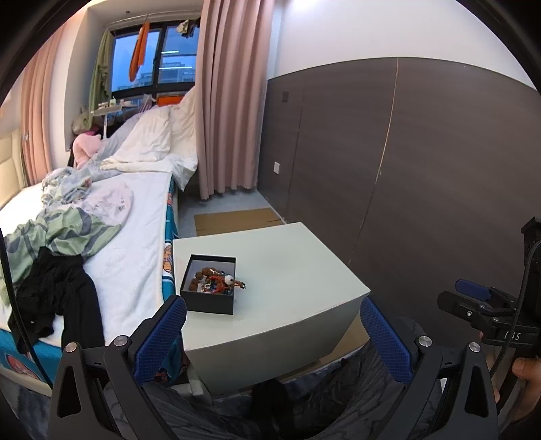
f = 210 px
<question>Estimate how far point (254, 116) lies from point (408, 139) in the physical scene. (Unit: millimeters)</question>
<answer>Around 1466 mm</answer>
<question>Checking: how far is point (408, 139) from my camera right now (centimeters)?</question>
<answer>Around 61 cm</answer>
